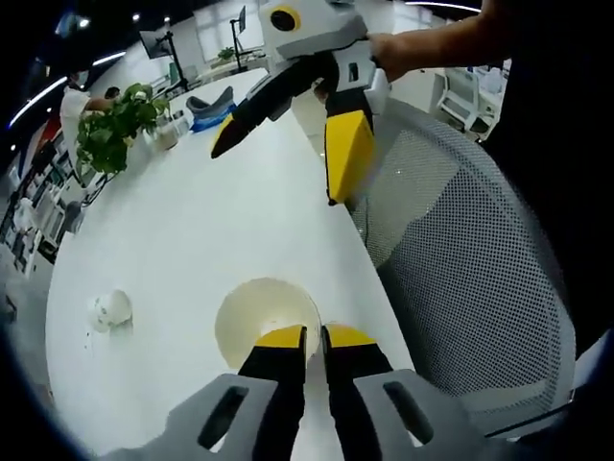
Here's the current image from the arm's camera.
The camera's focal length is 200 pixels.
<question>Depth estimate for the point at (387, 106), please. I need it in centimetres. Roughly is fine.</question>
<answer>23 centimeters.</answer>
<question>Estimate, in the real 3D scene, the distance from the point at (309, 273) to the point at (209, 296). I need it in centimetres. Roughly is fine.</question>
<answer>14 centimeters.</answer>
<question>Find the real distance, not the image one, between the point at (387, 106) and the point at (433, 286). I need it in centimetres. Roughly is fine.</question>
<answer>25 centimeters.</answer>
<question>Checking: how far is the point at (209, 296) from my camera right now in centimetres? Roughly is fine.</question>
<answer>24 centimeters.</answer>
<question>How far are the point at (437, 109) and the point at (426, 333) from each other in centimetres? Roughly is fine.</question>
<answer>234 centimeters.</answer>
